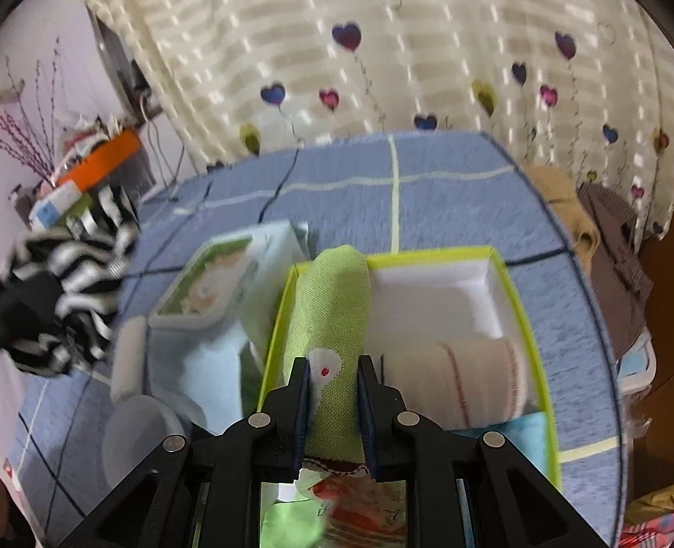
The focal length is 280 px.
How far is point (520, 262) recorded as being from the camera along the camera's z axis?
0.201m

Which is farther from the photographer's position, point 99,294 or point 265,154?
point 265,154

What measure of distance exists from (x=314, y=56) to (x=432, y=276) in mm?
485

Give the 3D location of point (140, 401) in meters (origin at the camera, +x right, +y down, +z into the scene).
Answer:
(-0.119, 0.075, 0.126)

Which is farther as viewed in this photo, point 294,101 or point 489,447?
point 294,101

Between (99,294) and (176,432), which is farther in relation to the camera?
(176,432)

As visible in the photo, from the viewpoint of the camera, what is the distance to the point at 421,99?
43.8 cm

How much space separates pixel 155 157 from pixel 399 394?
89.1 cm

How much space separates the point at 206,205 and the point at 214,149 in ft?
0.677

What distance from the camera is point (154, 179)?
0.716 m

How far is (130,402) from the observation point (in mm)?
127

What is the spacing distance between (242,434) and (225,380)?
7.5cm

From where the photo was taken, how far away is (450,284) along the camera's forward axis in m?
0.205

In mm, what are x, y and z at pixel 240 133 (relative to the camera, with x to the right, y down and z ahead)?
(-199, -299, 517)

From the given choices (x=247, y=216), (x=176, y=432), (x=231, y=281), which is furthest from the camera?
(x=247, y=216)

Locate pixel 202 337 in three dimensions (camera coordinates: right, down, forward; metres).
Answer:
(-0.074, 0.034, 0.139)

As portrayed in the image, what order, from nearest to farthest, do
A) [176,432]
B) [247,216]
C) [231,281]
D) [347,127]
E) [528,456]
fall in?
[528,456], [176,432], [231,281], [247,216], [347,127]

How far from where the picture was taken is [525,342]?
0.133 metres

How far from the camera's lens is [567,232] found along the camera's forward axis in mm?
198

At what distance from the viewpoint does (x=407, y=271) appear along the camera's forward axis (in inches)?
7.98

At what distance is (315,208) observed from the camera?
0.330 m

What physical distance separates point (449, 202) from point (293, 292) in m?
0.195

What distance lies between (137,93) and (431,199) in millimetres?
818
